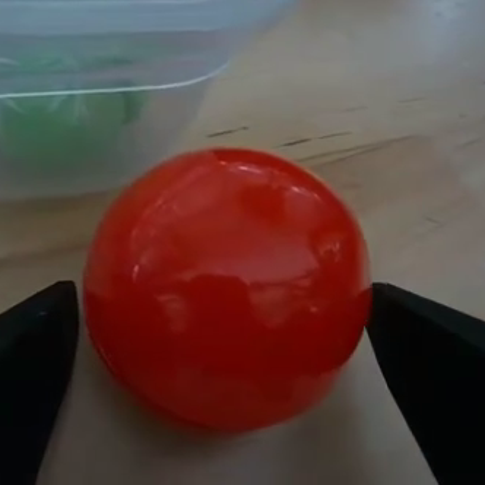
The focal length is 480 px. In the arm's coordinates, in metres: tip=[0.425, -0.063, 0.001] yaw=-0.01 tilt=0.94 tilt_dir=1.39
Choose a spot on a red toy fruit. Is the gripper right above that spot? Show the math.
Red toy fruit: pixel (219, 288)
Where the gripper would land: (223, 309)
Error right in the image: about -0.009 m
Error up in the image: about -0.008 m, after correcting for the viewing angle (in raw pixels, the point is above the landing spot)
Image right, in the arm's axes = (cos(yaw), sin(yaw)) = (cos(-0.01), sin(-0.01)) = (1.000, -0.010)
Image up, in the arm's axes = (-sin(yaw), cos(yaw)) = (0.010, 1.000)
Move = error right * image right + error up * image up = -0.009 * (1.000, -0.010) + (-0.008) * (0.010, 1.000) = (-0.009, -0.008) m
Goal = tip + move = (0.425, -0.063) + (-0.009, -0.008) = (0.416, -0.071) m
Distance to move = sqrt((-0.009)^2 + (-0.008)^2) = 0.012 m
Lined up (within 0.02 m)? 0.012 < 0.02, so yes
